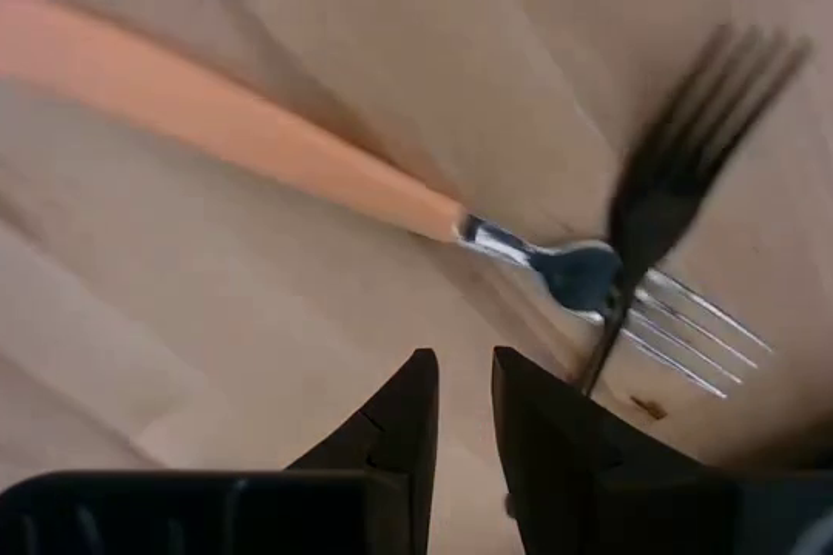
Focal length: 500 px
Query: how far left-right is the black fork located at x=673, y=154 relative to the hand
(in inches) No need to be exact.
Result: 2 inches right or so.
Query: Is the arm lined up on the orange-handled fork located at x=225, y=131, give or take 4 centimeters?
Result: Nope.
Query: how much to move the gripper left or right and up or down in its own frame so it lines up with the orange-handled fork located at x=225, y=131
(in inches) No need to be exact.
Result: The gripper should go 2 inches left and 2 inches up.
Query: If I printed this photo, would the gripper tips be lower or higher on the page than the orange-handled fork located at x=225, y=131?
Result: The gripper tips are lower in the photo.
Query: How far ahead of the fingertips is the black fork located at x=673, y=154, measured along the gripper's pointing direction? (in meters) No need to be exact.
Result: I'd say 0.03 meters.
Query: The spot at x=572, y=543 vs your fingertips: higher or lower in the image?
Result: In the image, the spot at x=572, y=543 appears lower than the fingertips.
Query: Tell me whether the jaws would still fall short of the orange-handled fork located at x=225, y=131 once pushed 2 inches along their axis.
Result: Nope.
